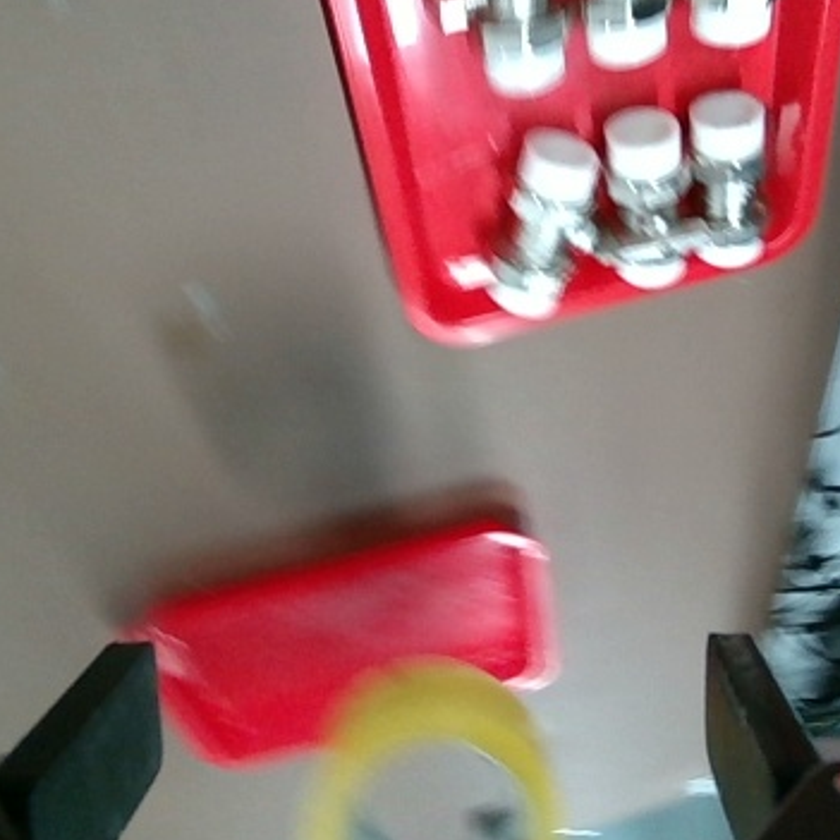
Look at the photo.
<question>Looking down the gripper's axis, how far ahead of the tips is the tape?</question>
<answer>0.172 m.</answer>
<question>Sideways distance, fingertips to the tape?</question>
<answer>0.017 m left.</answer>
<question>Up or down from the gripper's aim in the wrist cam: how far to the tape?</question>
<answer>0.108 m down.</answer>
